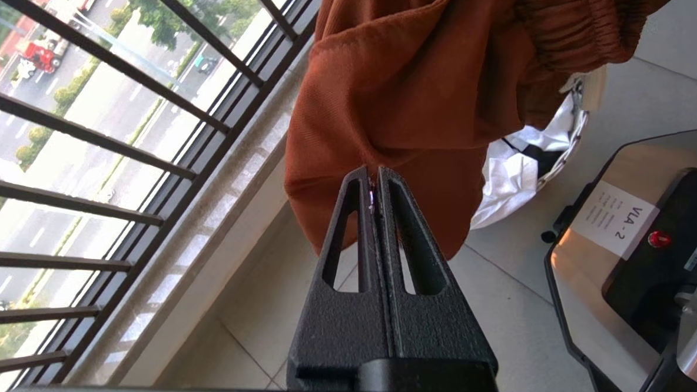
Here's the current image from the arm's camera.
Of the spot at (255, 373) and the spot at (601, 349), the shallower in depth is the spot at (601, 349).
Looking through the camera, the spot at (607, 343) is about 59.5 centimeters away.
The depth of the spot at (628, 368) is 57.3 centimeters.
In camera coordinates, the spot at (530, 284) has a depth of 89.0 centimeters.
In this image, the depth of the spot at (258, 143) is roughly 92.8 centimeters.
